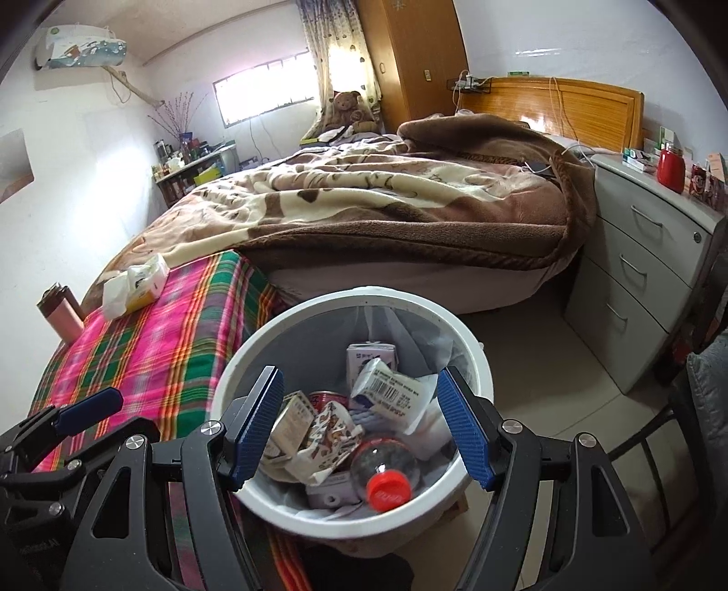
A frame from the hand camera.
The image puts point (529, 445) at a depth of 64 mm.
Between the red-capped bottle at (387, 473) and the tissue pack at (137, 284), the one lying at greater depth is the tissue pack.
The extra depth of point (163, 222) over the white bin at (255, 346) is 701 mm.
The Euclidean distance from the tissue pack at (137, 284) to the white bin at (255, 346) measures 289 mm.
Point (330, 417) and point (283, 114) differ in depth, and the closer of them is point (330, 417).
